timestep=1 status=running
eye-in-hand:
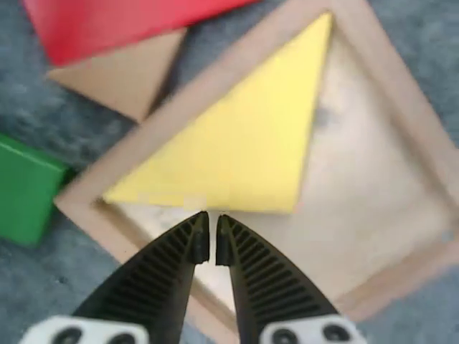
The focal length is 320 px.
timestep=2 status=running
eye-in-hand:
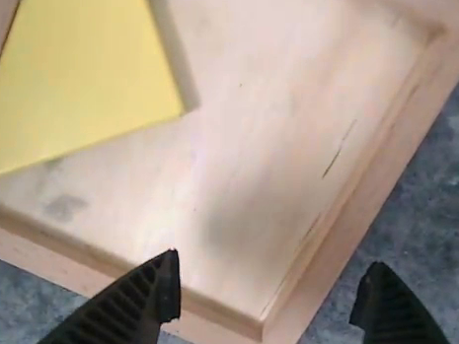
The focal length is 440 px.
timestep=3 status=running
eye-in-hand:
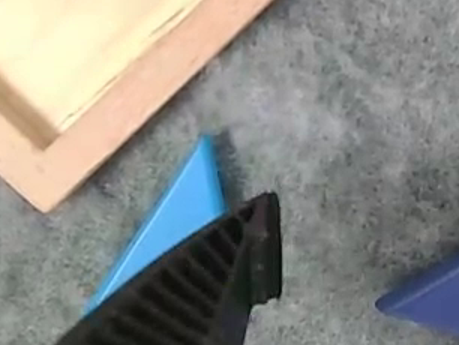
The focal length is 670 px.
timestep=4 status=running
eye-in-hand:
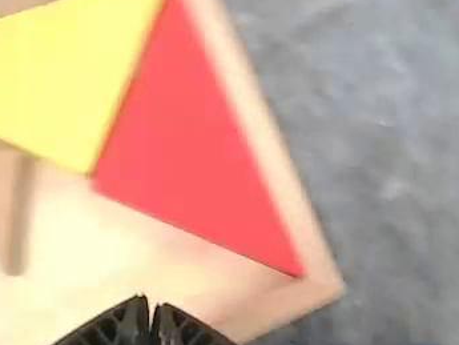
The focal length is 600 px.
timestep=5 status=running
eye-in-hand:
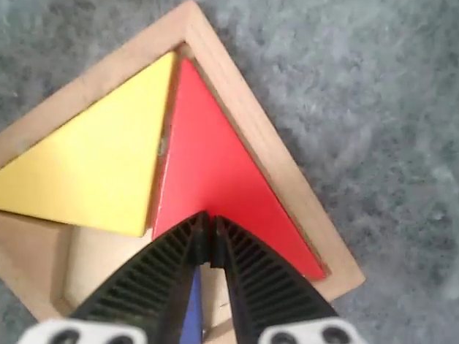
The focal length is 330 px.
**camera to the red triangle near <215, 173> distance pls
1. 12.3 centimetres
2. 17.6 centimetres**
1

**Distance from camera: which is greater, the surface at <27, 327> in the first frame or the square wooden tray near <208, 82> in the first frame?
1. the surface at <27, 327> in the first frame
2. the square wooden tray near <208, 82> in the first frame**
1

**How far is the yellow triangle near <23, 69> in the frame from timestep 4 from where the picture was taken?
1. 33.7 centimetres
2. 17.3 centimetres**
2

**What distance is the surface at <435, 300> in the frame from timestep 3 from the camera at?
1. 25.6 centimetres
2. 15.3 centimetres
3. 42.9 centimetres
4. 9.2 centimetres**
2

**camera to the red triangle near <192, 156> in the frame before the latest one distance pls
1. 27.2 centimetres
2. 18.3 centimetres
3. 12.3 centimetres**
2

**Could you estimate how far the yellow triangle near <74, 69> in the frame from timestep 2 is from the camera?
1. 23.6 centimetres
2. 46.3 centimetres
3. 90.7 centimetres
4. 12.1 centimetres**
4

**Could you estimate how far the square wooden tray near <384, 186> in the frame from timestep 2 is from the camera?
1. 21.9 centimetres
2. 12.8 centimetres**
2

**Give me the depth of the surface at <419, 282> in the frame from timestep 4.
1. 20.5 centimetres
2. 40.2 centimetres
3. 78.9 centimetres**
1

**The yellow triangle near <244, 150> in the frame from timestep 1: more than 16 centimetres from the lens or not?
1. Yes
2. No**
2

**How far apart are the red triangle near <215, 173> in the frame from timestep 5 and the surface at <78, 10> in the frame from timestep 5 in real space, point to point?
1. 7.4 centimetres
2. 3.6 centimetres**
1

